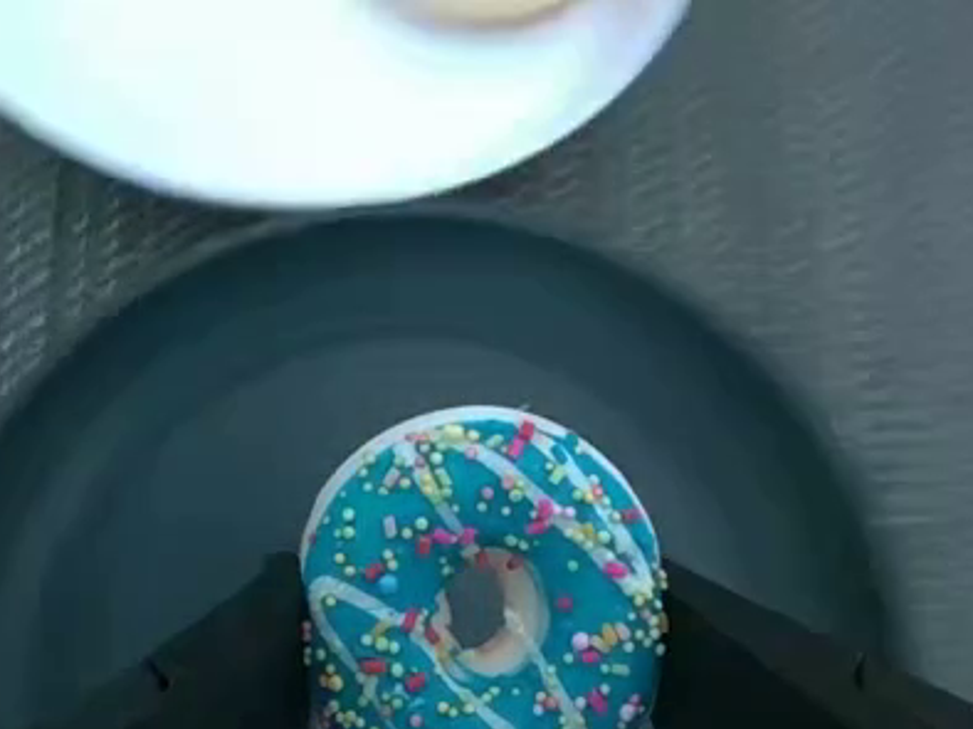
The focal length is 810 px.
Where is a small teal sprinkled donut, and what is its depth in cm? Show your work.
Location: (485, 614)
Opposite edges: (306, 622), (659, 613)
Span in pixels = √((659 − 306)² + (622 − 613)²) = 353 px
Real span ≈ 4.0 cm
Distance from the camera = focal length × real span ÷ span in pixels = 810 × 4.0 ÷ 353 = 9.2 cm
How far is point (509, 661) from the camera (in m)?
0.090
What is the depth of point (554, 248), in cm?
16.9
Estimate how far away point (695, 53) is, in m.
0.205
